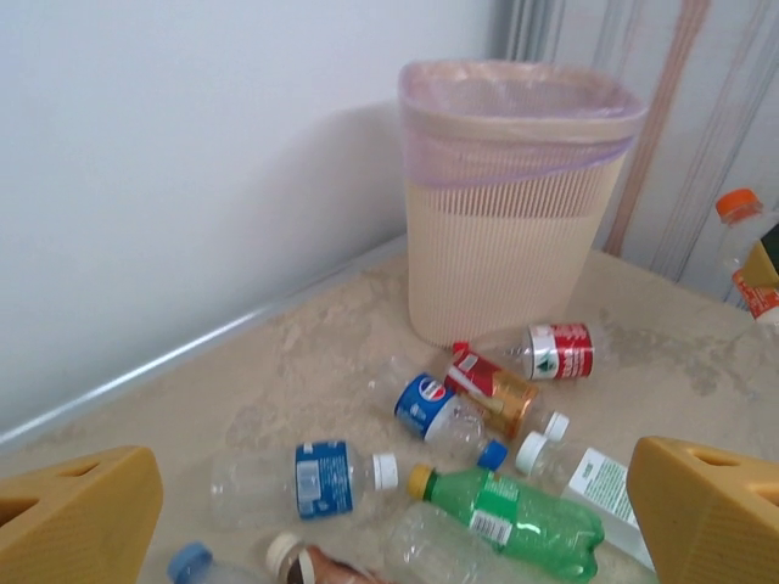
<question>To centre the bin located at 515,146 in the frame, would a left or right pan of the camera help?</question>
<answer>Right.</answer>
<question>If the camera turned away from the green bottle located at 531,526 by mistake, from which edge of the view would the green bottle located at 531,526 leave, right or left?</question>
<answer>Right.</answer>
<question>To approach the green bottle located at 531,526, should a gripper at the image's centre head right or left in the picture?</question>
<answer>Right.</answer>
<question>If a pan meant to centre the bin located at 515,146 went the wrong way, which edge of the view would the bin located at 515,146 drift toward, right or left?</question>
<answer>Right.</answer>
